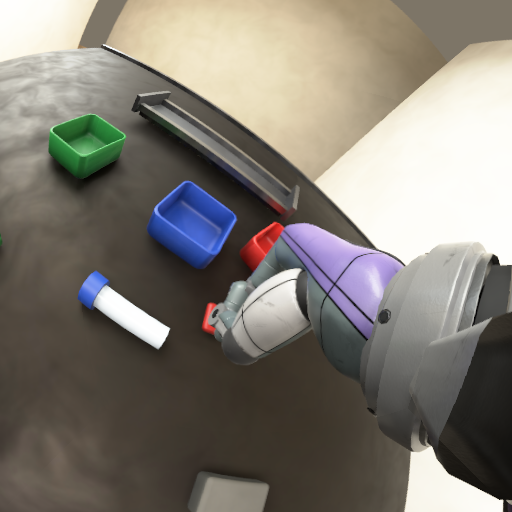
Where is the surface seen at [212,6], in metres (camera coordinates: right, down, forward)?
(-0.593, -3.399, 1.646)

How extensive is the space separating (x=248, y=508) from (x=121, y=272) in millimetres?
226

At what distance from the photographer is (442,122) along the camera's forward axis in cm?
90.2

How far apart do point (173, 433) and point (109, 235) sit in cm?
18.0

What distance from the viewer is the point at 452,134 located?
0.788 metres

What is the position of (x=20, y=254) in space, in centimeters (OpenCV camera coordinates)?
(-19.4, -0.1, 11.2)

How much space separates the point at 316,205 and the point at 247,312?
0.498 meters

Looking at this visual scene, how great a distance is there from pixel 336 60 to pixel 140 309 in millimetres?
3296

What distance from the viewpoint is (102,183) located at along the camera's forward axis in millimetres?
200

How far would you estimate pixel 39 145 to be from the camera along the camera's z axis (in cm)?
15.7

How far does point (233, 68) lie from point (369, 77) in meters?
1.812

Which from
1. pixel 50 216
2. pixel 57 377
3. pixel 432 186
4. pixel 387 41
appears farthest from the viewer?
pixel 387 41

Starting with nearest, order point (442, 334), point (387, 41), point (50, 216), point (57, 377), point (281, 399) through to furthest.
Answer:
point (442, 334) < point (57, 377) < point (50, 216) < point (281, 399) < point (387, 41)

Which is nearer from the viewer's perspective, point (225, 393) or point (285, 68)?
point (225, 393)

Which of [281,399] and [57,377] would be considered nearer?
[57,377]

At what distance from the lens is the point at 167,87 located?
439 mm

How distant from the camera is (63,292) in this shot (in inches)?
5.08

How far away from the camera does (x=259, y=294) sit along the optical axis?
96 mm

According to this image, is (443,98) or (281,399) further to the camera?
(443,98)

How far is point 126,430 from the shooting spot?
4.18 inches

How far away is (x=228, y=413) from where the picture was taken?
160 millimetres

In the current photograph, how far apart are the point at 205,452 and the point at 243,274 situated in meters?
0.193

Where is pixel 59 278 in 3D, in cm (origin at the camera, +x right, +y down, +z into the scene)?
(-15.7, 1.8, 13.1)
